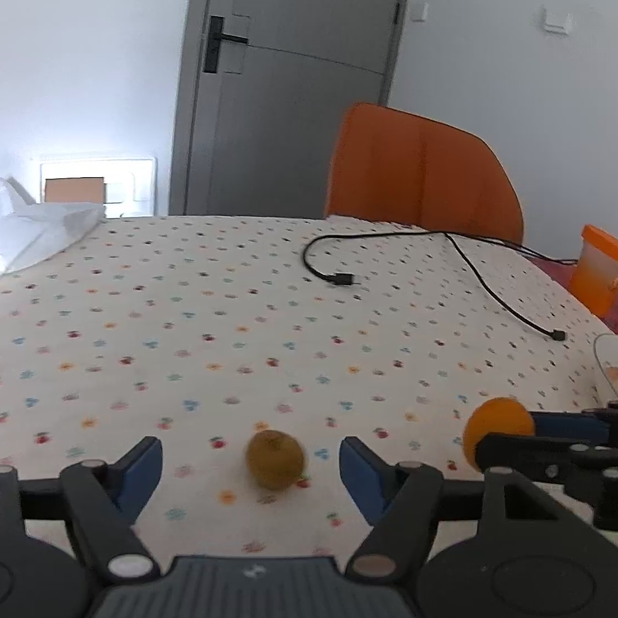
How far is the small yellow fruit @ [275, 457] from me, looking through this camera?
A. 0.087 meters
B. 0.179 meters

B

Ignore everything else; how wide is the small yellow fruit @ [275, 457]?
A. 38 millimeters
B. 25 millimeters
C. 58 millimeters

B

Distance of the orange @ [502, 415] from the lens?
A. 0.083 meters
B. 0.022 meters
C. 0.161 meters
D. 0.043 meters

C

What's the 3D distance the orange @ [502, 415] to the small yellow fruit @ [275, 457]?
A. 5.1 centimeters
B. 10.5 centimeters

B

